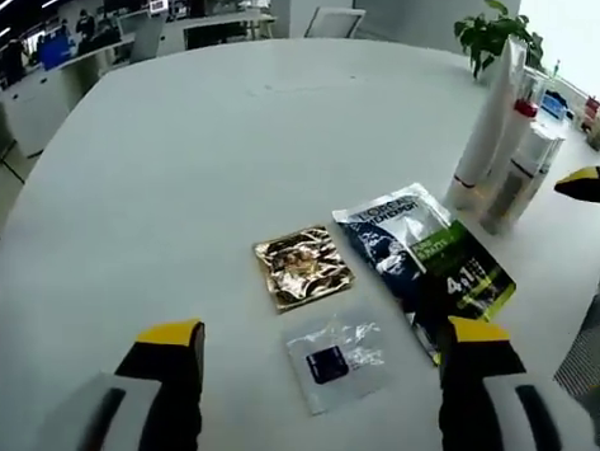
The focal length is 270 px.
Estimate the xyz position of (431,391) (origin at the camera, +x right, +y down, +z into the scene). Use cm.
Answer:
(8.8, 11.7, 14.2)

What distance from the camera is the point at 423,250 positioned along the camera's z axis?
0.708ft

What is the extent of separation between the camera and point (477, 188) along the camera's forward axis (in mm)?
235

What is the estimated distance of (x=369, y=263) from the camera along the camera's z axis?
210mm

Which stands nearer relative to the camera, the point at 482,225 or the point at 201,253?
the point at 201,253

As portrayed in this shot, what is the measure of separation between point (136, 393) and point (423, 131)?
1.464 ft

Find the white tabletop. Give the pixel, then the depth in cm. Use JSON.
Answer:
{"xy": [180, 151], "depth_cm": 31.3}

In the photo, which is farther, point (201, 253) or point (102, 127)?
point (102, 127)

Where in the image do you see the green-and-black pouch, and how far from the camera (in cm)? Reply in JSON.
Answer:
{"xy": [472, 277], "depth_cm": 19.7}

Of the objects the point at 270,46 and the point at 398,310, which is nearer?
the point at 398,310

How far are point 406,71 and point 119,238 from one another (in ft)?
2.571

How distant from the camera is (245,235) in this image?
230 mm

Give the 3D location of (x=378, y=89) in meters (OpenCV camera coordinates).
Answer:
(0.164, -0.282, 0.491)

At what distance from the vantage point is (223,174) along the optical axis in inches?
11.18

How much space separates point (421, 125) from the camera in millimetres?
391

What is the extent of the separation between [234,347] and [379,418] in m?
0.107

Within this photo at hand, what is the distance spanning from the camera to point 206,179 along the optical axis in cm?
27.7

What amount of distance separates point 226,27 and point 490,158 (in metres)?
3.112

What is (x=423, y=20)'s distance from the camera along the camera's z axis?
2.019 m
